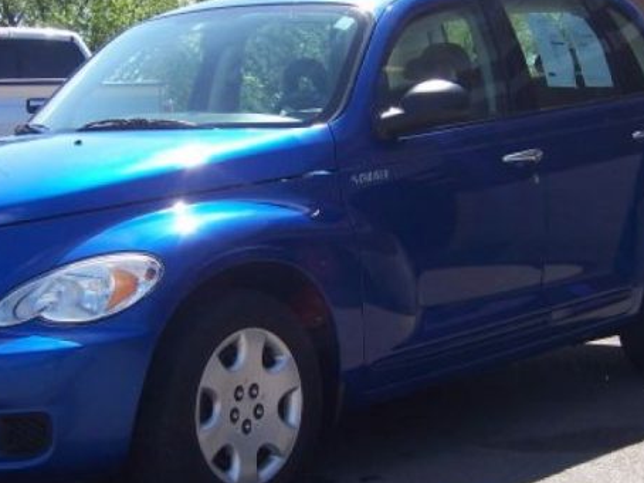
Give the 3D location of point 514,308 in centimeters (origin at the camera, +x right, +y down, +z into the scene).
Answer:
(79, 28, 581)

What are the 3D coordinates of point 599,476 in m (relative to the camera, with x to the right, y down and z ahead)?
(1.04, 0.88, 5.28)

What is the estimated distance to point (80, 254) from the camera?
4.39 meters

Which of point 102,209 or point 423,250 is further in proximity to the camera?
point 423,250

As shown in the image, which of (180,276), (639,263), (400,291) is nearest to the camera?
(180,276)

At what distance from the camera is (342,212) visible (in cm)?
509

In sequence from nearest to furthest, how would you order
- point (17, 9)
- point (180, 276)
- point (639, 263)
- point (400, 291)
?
point (180, 276)
point (400, 291)
point (639, 263)
point (17, 9)

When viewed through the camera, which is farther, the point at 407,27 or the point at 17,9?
the point at 17,9

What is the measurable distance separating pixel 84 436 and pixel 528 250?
231 cm

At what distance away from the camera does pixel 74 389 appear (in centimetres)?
424

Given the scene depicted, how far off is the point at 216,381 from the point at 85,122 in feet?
5.28

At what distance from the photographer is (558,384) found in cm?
700

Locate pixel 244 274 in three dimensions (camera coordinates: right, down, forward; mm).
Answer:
(-265, 114, 4766)

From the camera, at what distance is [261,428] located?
15.5 ft

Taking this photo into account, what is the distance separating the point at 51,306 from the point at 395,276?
145 cm

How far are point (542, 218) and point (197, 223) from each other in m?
1.91

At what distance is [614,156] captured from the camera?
6358 mm

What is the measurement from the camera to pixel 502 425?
615 cm

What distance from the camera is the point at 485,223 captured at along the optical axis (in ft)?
18.6

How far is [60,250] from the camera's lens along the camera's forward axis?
174 inches

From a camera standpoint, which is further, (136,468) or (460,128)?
(460,128)

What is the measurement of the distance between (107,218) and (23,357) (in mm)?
582

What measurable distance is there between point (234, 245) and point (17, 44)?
8662 millimetres
